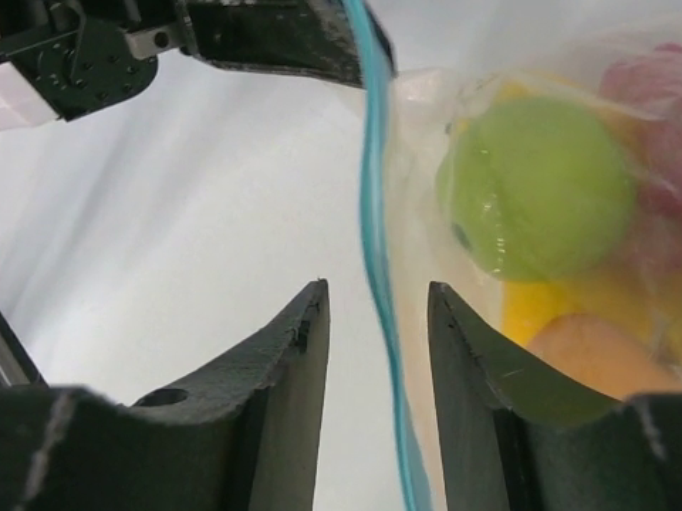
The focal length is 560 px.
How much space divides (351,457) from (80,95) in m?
0.281

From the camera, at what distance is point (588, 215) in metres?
0.219

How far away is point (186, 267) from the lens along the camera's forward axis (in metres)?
0.492

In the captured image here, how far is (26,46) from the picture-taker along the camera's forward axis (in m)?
0.281

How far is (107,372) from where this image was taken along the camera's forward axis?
1.761ft

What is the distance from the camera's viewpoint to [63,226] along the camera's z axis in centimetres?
60.3

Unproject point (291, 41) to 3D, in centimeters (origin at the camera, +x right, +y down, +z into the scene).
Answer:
(-1.6, -7.2, 18.4)

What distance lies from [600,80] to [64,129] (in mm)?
554

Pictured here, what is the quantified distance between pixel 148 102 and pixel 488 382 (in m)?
0.533

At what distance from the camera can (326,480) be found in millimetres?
392

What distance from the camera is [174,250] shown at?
0.502 metres

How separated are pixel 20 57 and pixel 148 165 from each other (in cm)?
25.1

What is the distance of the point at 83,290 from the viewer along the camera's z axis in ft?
1.876

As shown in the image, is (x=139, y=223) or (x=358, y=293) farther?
(x=139, y=223)

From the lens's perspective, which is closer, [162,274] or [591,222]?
[591,222]

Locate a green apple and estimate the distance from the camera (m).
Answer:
(547, 189), 0.219 m

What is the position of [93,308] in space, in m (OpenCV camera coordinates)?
(-0.240, 0.051, 0.560)

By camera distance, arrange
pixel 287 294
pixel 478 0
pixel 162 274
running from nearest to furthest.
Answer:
pixel 478 0 → pixel 287 294 → pixel 162 274
